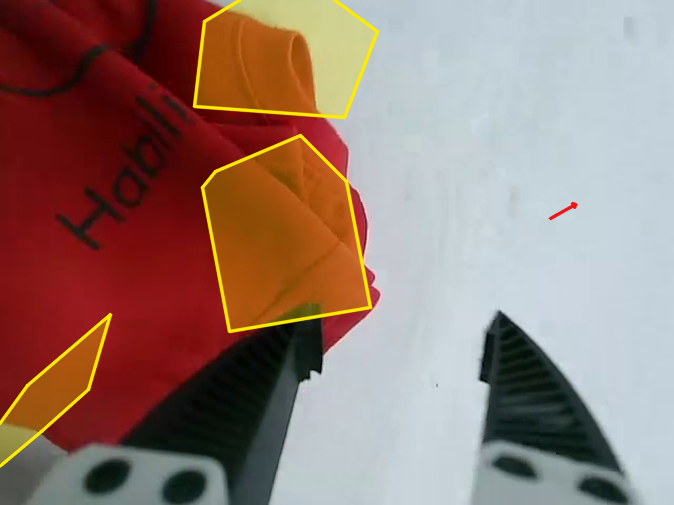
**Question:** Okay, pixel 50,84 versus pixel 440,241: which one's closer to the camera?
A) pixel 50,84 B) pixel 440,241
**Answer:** A

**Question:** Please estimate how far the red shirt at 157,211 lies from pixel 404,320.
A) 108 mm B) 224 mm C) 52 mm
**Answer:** A

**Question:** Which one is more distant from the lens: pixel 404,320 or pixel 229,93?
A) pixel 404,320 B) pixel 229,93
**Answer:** A

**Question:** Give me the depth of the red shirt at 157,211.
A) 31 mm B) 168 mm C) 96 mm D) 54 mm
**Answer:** B

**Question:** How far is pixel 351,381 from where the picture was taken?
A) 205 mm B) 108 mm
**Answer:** A

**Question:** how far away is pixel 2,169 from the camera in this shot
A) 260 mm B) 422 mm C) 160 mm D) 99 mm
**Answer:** C

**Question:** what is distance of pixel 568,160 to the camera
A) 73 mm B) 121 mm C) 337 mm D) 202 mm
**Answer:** D

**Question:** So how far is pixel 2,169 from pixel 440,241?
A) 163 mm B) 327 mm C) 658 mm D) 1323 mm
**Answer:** A

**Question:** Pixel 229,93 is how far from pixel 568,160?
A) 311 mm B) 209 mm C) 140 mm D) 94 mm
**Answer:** C

